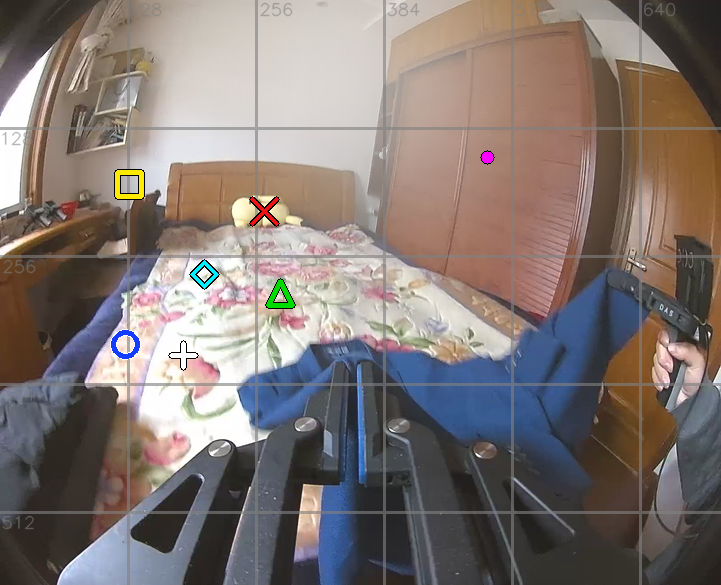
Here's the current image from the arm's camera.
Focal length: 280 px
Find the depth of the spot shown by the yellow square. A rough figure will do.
About 134 cm.

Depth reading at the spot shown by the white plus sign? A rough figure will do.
About 52 cm.

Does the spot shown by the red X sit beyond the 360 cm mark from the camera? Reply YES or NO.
NO.

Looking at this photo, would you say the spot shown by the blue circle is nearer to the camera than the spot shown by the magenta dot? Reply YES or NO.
YES.

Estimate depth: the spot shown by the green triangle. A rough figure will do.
About 90 cm.

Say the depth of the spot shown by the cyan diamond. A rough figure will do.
About 97 cm.

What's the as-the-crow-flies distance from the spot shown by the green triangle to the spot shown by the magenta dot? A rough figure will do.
About 107 cm.

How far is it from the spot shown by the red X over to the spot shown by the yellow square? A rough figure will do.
About 109 cm.

